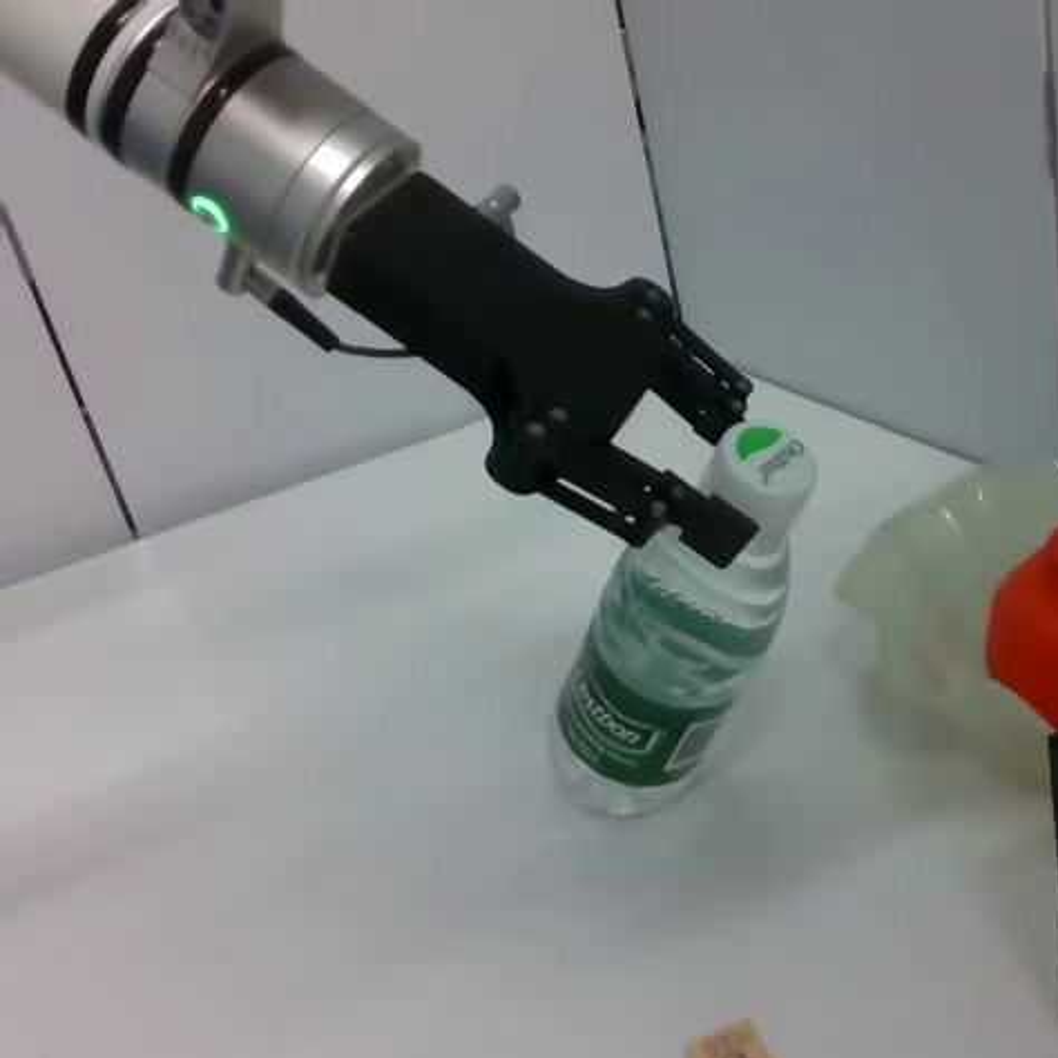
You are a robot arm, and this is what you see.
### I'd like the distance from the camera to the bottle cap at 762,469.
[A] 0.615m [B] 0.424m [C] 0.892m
B

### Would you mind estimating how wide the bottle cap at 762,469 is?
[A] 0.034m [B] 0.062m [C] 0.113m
A

